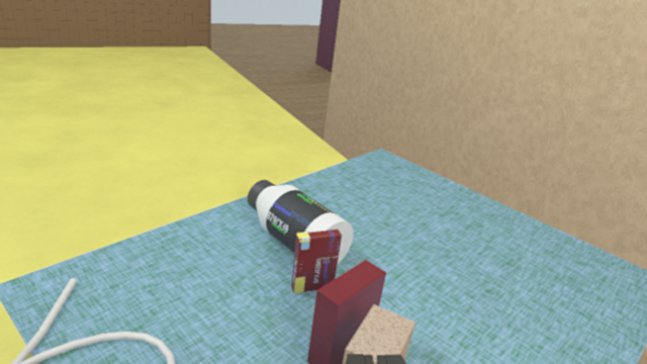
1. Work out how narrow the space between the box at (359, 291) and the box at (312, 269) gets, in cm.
4 cm
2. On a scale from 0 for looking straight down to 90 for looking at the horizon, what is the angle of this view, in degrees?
62 deg
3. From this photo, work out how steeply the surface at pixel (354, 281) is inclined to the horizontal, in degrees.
0 deg
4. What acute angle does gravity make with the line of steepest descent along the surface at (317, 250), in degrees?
0 deg
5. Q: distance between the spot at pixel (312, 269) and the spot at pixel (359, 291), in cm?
8 cm
